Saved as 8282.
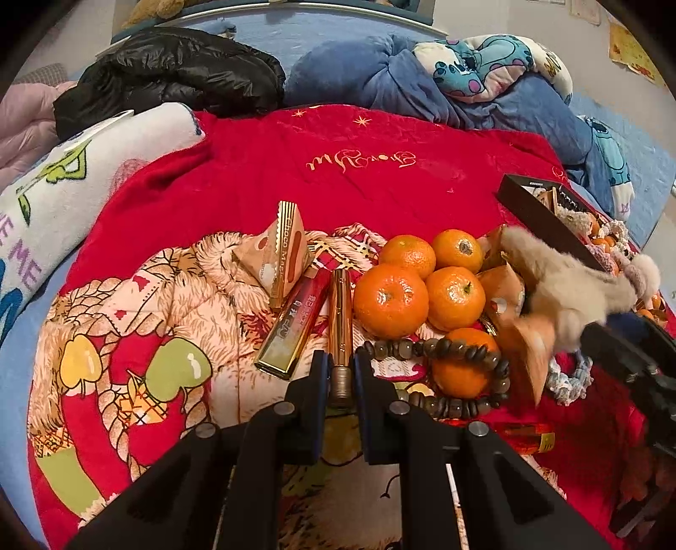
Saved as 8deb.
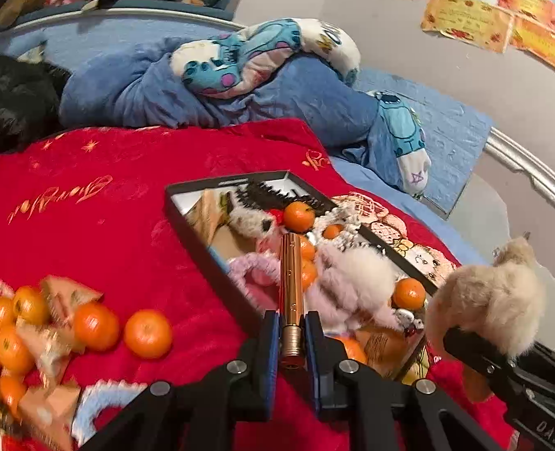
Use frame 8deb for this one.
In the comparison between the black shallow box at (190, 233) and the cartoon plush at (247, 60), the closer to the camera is the black shallow box.
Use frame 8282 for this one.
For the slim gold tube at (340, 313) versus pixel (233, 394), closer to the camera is pixel (233, 394).
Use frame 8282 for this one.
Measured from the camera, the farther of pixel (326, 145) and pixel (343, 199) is pixel (326, 145).
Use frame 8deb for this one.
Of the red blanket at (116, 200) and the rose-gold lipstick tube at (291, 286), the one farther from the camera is the red blanket.
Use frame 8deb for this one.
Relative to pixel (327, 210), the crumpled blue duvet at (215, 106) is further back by 0.290 m.
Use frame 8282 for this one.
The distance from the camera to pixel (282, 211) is 0.136 m.
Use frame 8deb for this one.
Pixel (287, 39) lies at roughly 0.528 m from the camera.
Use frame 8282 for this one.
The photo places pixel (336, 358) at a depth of 0.120 m.
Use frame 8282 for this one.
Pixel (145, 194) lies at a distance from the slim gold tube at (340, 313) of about 0.227 m.
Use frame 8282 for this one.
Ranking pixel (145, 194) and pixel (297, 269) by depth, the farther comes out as pixel (145, 194).
